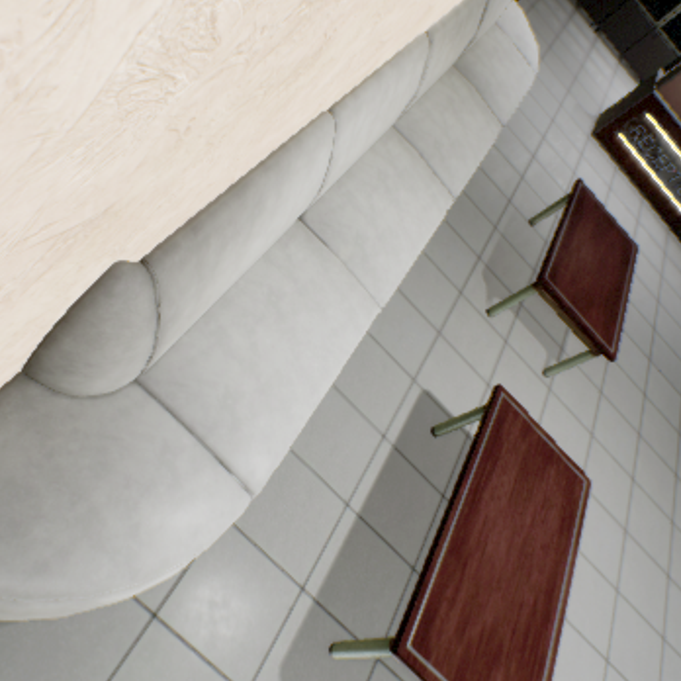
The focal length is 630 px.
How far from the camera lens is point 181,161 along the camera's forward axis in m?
1.55

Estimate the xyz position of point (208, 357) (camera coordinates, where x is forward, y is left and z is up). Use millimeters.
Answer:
(2258, 488, -61)

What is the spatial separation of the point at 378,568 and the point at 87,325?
207 centimetres

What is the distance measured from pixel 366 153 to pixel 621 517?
3.20 metres

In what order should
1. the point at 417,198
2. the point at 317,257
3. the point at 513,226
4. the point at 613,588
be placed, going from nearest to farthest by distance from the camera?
1. the point at 317,257
2. the point at 417,198
3. the point at 613,588
4. the point at 513,226

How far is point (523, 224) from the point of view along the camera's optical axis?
5.61m

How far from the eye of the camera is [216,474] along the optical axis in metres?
2.11

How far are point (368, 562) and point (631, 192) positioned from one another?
244 inches

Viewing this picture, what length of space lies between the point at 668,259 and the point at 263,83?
699cm

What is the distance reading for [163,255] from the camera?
5.70ft

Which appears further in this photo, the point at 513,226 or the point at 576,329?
the point at 513,226

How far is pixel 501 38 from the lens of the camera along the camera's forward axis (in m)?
5.33

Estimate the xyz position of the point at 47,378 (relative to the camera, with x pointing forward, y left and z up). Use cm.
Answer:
(182, 88, -11)

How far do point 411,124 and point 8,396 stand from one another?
115 inches

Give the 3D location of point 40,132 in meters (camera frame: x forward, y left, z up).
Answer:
(0.77, 0.38, 0.26)

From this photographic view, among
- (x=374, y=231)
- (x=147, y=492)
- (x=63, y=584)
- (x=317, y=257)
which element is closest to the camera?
(x=63, y=584)

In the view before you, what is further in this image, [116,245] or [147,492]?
[147,492]

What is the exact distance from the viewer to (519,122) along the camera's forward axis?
21.2 feet

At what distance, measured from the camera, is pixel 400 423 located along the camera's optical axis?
144 inches

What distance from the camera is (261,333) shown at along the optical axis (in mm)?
2438

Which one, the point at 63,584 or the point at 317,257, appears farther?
the point at 317,257

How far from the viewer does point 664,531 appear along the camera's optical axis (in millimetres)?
4923

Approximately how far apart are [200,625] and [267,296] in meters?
1.35
